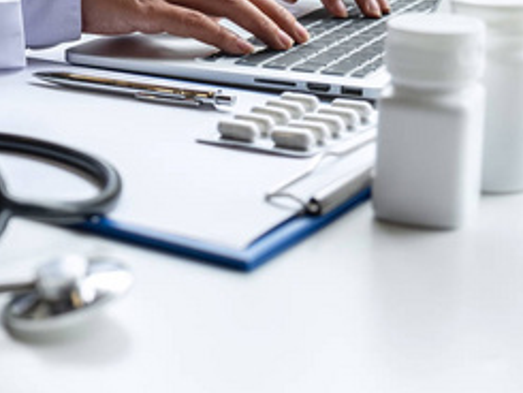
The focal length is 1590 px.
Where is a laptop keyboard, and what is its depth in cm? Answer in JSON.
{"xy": [334, 41], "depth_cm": 92.7}
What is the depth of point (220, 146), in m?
0.746
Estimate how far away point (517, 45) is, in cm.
68.4
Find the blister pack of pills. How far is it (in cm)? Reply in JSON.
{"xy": [297, 127], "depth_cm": 74.0}
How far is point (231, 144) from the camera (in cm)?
74.5
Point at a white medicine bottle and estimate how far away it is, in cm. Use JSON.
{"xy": [430, 122], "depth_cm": 64.9}
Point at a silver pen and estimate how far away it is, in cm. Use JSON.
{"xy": [141, 90], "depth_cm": 83.0}
